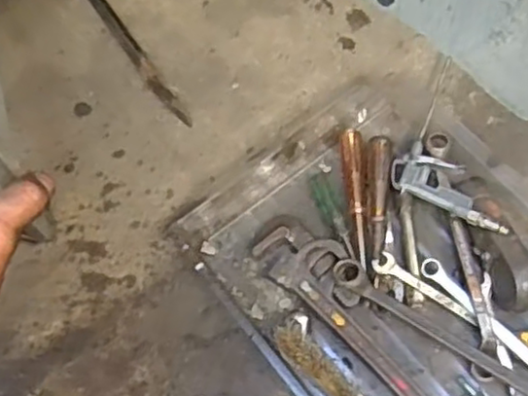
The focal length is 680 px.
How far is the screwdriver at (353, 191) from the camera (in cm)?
77.8
